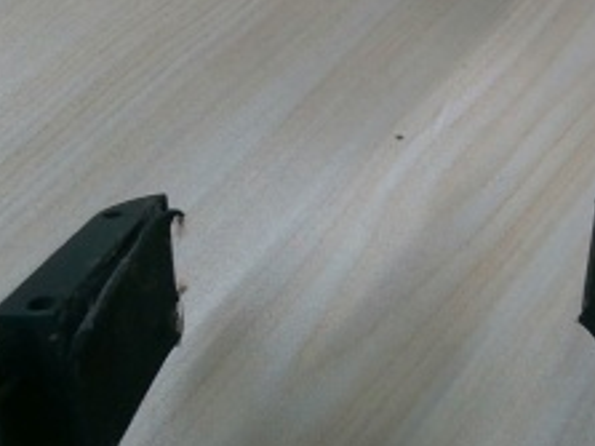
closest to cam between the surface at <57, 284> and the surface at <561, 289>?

the surface at <57, 284>

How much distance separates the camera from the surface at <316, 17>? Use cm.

15.6 cm

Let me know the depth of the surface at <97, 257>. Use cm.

7.8 cm

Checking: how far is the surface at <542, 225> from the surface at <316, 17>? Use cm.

8.1 cm

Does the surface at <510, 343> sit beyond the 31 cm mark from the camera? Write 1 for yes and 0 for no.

0

